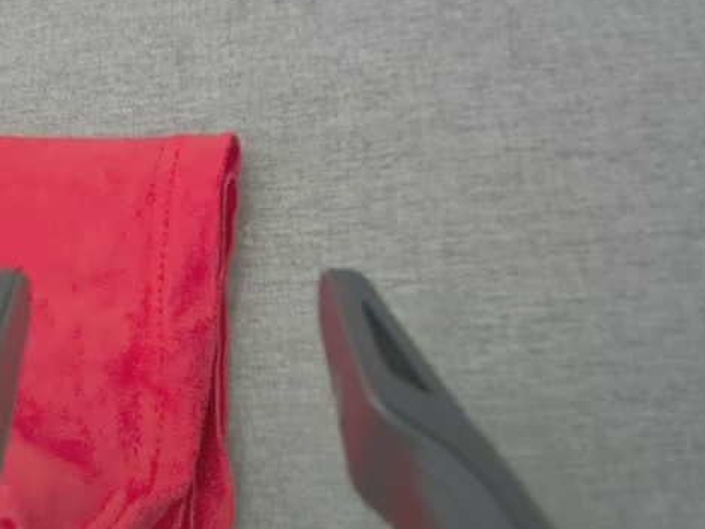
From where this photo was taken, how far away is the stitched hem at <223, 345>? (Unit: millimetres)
165 millimetres

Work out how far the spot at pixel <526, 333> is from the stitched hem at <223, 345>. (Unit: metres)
0.06 metres

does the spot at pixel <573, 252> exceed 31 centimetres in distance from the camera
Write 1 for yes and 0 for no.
0

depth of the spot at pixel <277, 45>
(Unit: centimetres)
19 centimetres

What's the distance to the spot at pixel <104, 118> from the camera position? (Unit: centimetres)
18 centimetres

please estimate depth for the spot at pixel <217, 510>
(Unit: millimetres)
155 millimetres

